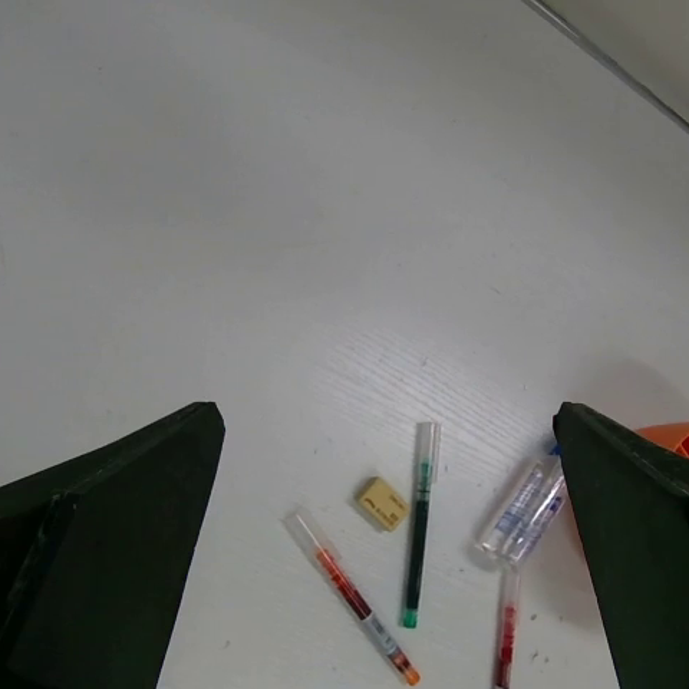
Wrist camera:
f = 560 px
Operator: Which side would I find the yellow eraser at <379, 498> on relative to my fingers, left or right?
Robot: left
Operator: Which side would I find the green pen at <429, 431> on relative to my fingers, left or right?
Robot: right
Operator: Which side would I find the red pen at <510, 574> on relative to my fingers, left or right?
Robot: right
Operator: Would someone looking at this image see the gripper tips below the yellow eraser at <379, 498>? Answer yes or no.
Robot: No.
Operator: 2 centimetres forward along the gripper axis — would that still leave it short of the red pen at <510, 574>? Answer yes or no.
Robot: Yes.
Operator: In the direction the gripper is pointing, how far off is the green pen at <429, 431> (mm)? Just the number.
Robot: 132
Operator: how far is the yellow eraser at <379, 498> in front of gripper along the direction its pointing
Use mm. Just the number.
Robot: 80
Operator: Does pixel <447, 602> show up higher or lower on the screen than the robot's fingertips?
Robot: Lower.
